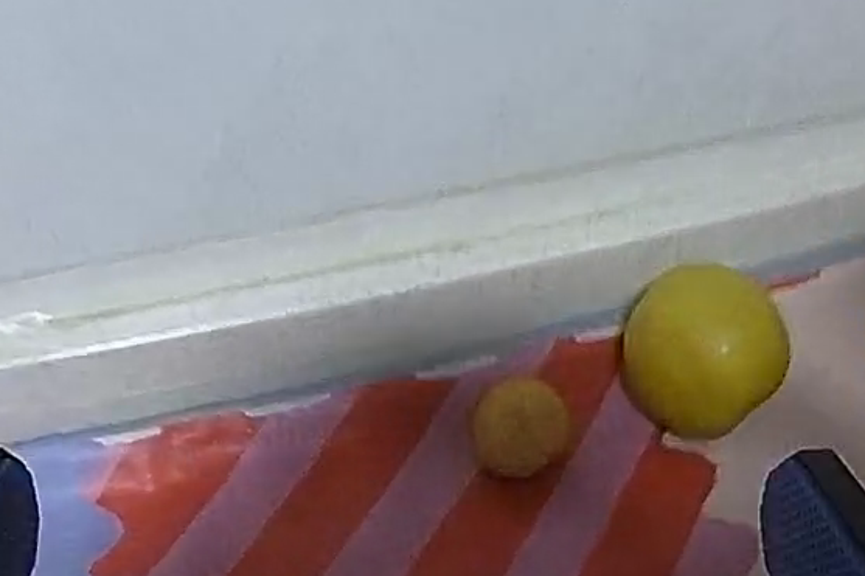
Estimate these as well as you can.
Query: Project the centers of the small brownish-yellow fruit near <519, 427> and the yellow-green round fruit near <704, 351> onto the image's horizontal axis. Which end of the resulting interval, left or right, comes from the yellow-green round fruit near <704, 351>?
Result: right
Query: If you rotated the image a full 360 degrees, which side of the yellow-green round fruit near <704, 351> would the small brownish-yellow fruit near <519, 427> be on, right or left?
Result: left
